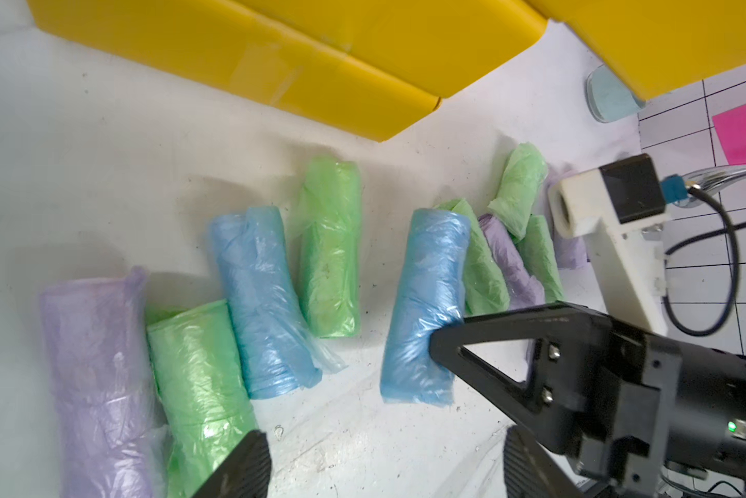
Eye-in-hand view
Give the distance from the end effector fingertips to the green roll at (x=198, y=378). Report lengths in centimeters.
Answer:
Approximately 11.3 centimeters
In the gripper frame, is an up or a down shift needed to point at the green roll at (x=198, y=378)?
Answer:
Down
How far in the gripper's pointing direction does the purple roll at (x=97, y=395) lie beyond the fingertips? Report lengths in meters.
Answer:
Approximately 0.042 meters
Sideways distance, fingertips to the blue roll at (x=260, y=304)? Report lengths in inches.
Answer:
Left: 2.5 inches
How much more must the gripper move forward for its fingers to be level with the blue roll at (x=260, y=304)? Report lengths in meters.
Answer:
Approximately 0.094 meters
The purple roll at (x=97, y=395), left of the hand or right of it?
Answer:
Left
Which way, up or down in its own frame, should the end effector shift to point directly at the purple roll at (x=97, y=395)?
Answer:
Down
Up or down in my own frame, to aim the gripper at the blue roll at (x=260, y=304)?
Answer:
Down
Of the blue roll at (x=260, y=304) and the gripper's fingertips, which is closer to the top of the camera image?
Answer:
The blue roll at (x=260, y=304)
